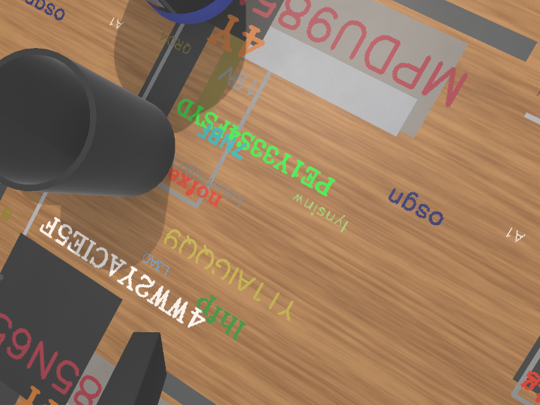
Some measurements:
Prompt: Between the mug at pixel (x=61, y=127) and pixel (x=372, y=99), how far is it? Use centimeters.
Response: About 18.8 centimetres.

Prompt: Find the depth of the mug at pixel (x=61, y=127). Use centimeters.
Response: I'd say 26.4 centimetres.

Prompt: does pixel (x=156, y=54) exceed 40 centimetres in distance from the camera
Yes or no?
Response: no

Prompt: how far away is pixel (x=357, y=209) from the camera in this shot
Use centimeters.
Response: Looks like 26.0 centimetres.

